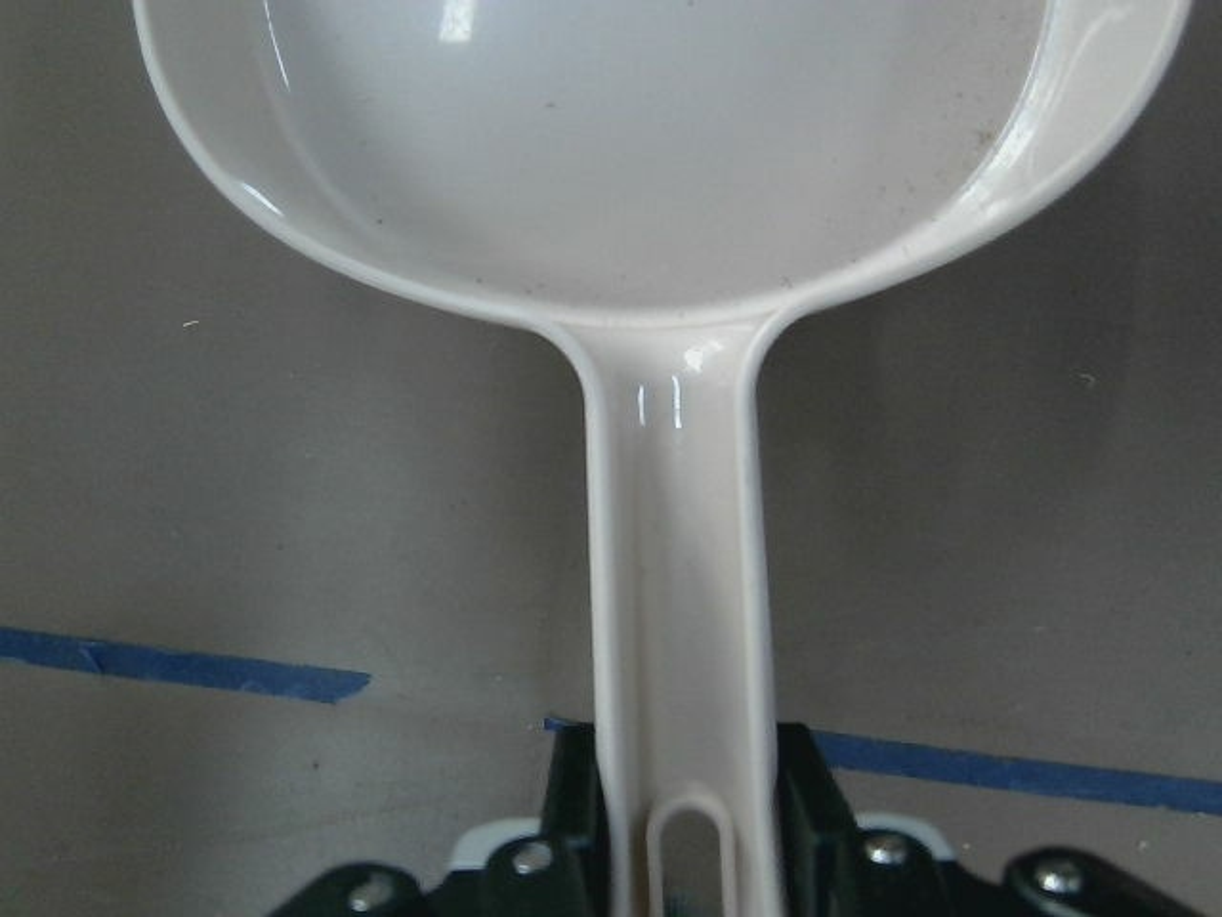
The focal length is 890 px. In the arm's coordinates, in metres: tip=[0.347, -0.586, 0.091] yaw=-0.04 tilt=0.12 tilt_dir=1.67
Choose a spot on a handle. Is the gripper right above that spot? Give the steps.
Handle: at (684, 721)
Where the gripper would land: (680, 778)
Offset right in the image ≈ 0.000 m
Offset up in the image ≈ 0.013 m
Image right, in the arm's axes = (cos(yaw), sin(yaw)) = (cos(-0.04), sin(-0.04)) = (0.999, -0.040)
Image up, in the arm's axes = (-sin(yaw), cos(yaw)) = (0.040, 0.999)
Move = offset right · image right + offset up · image up = 0.000 · (0.999, -0.040) + 0.013 · (0.040, 0.999) = (0.001, 0.013) m
Goal = tip + move = (0.347, -0.586) + (0.001, 0.013) = (0.348, -0.573) m
Distance to move = √(0.001² + 0.013²) = 0.013 m
Lined up (within 0.02 m)? 0.013 < 0.02, so yes
